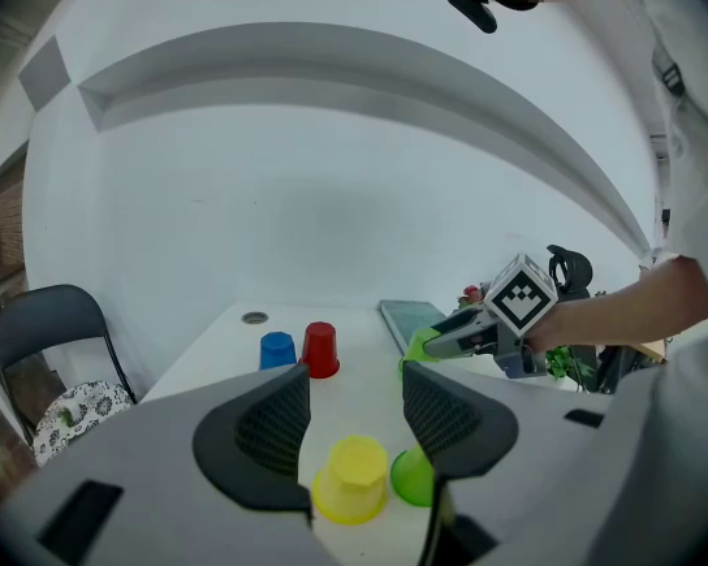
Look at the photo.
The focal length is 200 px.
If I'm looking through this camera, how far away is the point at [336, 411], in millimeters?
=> 253 mm
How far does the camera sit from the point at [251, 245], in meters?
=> 0.504 m
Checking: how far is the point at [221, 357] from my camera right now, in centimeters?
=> 31.5 cm
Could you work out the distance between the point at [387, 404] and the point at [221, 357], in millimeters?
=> 298 mm
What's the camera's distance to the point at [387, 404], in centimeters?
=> 27.4 cm
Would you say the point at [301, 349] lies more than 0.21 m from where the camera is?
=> yes
